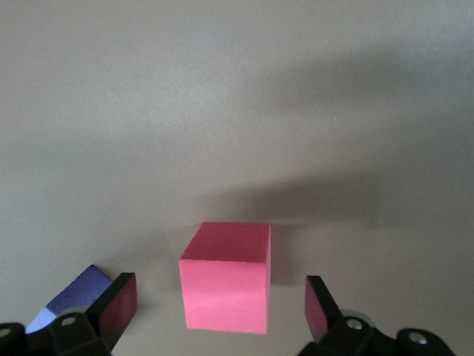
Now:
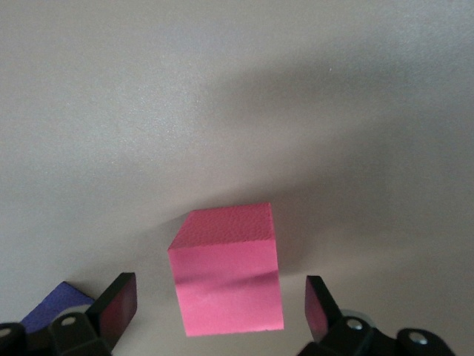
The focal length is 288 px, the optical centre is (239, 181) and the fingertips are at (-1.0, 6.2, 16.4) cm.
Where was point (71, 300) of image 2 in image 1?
[97, 281]
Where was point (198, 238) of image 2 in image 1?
[204, 252]
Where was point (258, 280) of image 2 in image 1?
[249, 293]
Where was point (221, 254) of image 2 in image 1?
[221, 269]
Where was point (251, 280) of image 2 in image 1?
[243, 293]
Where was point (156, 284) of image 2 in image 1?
[167, 278]
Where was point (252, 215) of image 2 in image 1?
[253, 235]
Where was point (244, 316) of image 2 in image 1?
[234, 319]
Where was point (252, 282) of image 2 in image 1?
[244, 294]
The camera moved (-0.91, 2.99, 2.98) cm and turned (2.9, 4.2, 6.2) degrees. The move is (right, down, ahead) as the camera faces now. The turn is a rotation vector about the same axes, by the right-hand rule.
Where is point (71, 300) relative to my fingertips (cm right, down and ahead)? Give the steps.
Same point in image 1: (97, 281)
Lens distortion: small
Corrected for the turn = (97, 281) rotated by (-2.9, -4.2, -6.2) degrees = (80, 319)
Shift in y = 319 - 300 = 19 px
Pixels from centre = 319 - 181 = 138 px
Depth = (focal length · move down - pixels from centre · move ahead) / shift = (288 · 2.99 - 138 · 2.98) / 19 = (861.12 - 411.24) / 19 = 449.88 / 19 = 23.7 cm
Right of the camera ≈ -14.0 cm
Down from the camera ≈ 9.9 cm
Offset = (right, down, depth) - fingertips = (-14.0, 9.9, 23.7) - (-1.0, 6.2, 16.4) = (-13.0, 3.7, 7.3) cm
If I closed now, would that point be between the fingertips? no
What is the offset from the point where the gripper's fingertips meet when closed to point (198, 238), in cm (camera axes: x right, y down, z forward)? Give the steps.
Same point in image 1: (204, 252)
Lens distortion: small
Corrected for the turn = (204, 252) rotated by (-2.9, -4.2, -6.2) degrees = (191, 273)
Shift in y = 273 - 238 = 35 px
Pixels from centre = 273 - 181 = 92 px
Depth = (focal length · move down - pixels from centre · move ahead) / shift = (288 · 2.99 - 92 · 2.98) / 35 = (861.12 - 274.16) / 35 = 586.96 / 35 = 16.8 cm
Right of the camera = (x - centre x) · depth / focal length = (198 - 239) · 16.8 / 288 = -2.4 cm
Down from the camera = (y - centre y) · depth / focal length = (238 - 181) · 16.8 / 288 = 3.3 cm
Offset = (right, down, depth) - fingertips = (-2.4, 3.3, 16.8) - (-1.0, 6.2, 16.4) = (-1.4, -2.9, 0.4) cm
If I closed now, would that point be between the fingertips? no
